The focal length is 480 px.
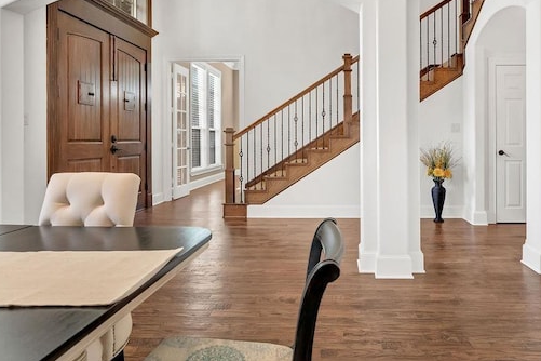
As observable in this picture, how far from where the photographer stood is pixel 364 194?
385cm

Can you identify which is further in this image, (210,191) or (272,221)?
(210,191)

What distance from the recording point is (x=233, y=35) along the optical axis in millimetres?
7973

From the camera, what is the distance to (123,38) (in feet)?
20.6

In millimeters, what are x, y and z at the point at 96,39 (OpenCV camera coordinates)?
(-2002, -1625, 5529)

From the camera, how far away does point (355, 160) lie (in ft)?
21.6

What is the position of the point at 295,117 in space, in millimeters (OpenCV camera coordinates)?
(373, -947, 7151)

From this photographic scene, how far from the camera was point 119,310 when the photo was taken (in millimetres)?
975

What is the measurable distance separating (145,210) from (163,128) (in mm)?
1532

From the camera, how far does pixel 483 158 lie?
584 cm

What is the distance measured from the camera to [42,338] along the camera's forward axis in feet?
2.63

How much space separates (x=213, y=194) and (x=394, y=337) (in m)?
7.20

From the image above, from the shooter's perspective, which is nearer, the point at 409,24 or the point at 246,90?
the point at 409,24

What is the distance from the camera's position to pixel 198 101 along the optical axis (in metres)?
10.7

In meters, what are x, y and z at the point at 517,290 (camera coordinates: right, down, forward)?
(1.71, 0.76, 3.29)

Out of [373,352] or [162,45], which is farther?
[162,45]

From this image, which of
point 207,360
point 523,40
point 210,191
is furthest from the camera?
point 210,191

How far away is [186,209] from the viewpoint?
7237 mm

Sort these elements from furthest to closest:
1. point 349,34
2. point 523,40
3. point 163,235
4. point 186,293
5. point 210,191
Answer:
point 210,191 > point 349,34 > point 523,40 > point 186,293 > point 163,235

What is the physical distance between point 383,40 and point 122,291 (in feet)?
10.4

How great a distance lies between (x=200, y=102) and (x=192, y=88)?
0.71 meters

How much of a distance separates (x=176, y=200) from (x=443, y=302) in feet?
19.5

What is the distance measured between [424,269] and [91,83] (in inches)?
161
